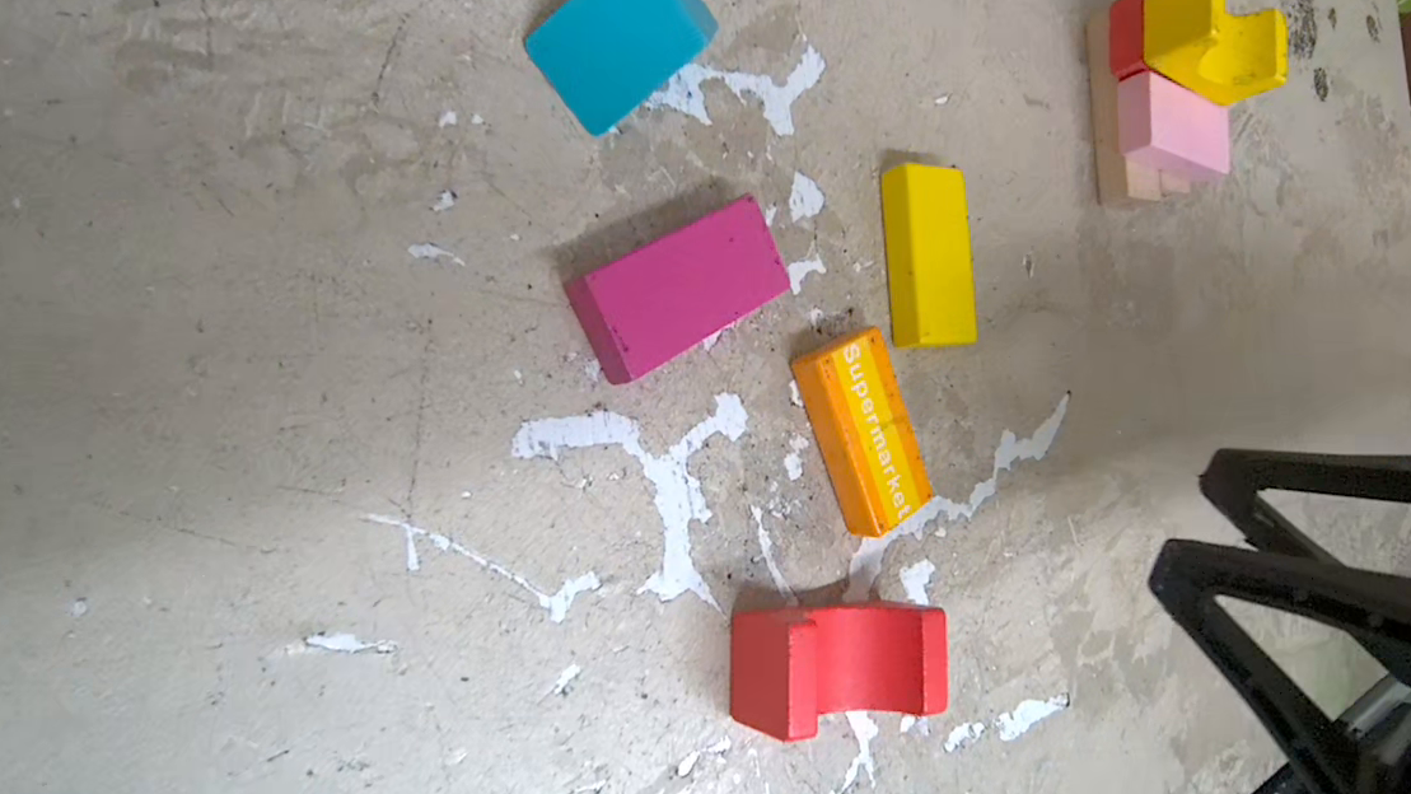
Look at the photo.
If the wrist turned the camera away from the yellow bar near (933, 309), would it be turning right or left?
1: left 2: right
1
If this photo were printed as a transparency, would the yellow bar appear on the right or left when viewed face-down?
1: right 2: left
2
